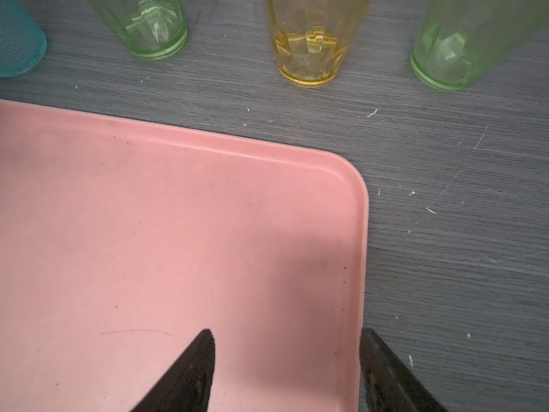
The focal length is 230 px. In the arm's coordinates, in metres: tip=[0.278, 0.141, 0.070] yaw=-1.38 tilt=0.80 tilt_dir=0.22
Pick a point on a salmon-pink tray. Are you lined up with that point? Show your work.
Salmon-pink tray: at (148, 232)
Spot straight below the gripper: (290, 321)
Offset right in the image ≈ -0.099 m
Offset up in the image ≈ 0.055 m
Image right, in the arm's axes = (cos(yaw), sin(yaw)) = (cos(-1.38), sin(-1.38)) = (0.190, -0.982)
Image up, in the arm's axes = (-sin(yaw), cos(yaw)) = (0.982, 0.190)
Move = offset right · image right + offset up · image up = -0.099 · (0.190, -0.982) + 0.055 · (0.982, 0.190) = (0.035, 0.108) m
Goal = tip + move = (0.278, 0.141) + (0.035, 0.108) = (0.313, 0.249) m
Length of the move = √(0.035² + 0.108²) = 0.114 m
Lined up (within 0.02 m)? 0.114 ≥ 0.02, so no
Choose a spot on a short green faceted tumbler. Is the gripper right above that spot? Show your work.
Short green faceted tumbler: at (471, 32)
Spot straight below the gripper: (290, 321)
Offset right in the image ≈ 0.126 m
Offset up in the image ≈ 0.172 m
Image right, in the arm's axes = (cos(yaw), sin(yaw)) = (cos(-1.38), sin(-1.38)) = (0.190, -0.982)
Image up, in the arm's axes = (-sin(yaw), cos(yaw)) = (0.982, 0.190)
Move = offset right · image right + offset up · image up = 0.126 · (0.190, -0.982) + 0.172 · (0.982, 0.190) = (0.193, -0.091) m
Goal = tip + move = (0.278, 0.141) + (0.193, -0.091) = (0.471, 0.050) m
Length of the move = √(0.193² + (-0.091)²) = 0.213 m
Lined up (within 0.02 m)? 0.213 ≥ 0.02, so no
